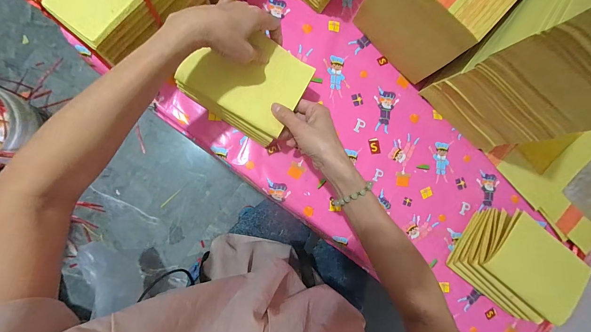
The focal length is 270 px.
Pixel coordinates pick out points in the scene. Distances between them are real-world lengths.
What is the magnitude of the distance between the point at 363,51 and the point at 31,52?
4.126 ft

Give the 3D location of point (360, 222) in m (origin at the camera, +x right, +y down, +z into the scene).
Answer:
(0.084, 0.074, 0.350)

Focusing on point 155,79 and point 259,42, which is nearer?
point 155,79

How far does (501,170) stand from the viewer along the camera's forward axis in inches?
20.28

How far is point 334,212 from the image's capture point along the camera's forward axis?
458 mm

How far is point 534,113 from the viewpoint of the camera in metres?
0.368

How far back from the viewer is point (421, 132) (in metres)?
0.491

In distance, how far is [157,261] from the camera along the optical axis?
3.547 ft

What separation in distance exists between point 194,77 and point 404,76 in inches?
14.14

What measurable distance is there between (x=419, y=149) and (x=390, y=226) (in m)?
0.224

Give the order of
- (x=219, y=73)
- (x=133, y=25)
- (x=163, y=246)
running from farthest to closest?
(x=163, y=246), (x=219, y=73), (x=133, y=25)

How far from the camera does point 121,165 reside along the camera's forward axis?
1.080 metres

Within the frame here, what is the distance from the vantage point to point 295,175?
45.0 centimetres

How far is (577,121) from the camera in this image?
34.0cm

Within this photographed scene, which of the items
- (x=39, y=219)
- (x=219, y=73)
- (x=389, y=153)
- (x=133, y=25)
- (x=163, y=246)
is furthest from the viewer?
(x=163, y=246)

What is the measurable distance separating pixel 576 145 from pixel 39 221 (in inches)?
32.51

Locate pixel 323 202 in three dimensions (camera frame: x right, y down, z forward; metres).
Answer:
(0.047, 0.063, 0.457)

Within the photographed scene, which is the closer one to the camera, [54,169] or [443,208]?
[54,169]

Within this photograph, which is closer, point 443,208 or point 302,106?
point 302,106

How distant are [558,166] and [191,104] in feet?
2.243

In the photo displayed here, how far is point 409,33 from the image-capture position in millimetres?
409

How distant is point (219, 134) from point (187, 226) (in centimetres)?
81.2

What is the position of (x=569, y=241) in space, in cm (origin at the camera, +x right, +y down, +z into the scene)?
(51.2, 14.1, 50.3)
